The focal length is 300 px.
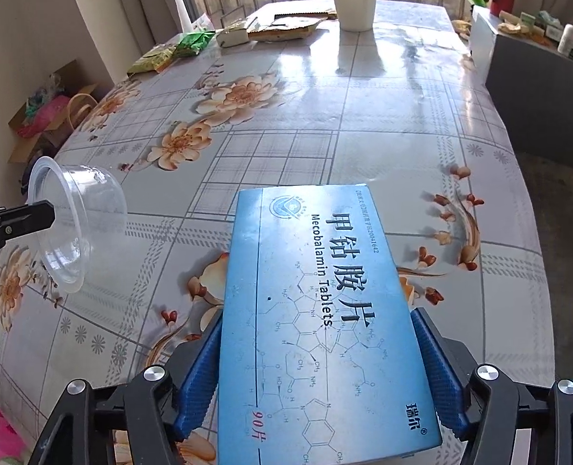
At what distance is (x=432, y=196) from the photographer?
174mm

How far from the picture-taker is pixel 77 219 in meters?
0.128

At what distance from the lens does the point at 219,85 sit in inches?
12.62

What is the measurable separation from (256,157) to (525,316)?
21.9 centimetres

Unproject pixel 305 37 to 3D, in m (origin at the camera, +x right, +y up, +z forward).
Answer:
(0.019, 0.288, 0.365)

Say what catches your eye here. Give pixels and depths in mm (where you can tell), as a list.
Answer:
- cup [71, 222]
- grey cabinet [555, 93]: 506 mm
- blue tablet box [311, 261]: 117 mm

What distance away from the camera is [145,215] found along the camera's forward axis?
222mm

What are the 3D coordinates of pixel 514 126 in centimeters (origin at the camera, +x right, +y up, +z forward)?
(70.8, 35.0, 67.9)

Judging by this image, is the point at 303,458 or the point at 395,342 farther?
the point at 395,342

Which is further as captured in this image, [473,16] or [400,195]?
[473,16]

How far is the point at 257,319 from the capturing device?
10.1 cm

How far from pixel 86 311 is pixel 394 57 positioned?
0.405 meters

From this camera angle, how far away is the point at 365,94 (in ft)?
0.827

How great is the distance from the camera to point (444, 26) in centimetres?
44.6

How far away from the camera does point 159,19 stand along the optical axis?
37.45 inches

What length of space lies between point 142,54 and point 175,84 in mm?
1090

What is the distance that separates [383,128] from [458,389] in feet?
0.677

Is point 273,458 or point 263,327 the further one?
point 263,327
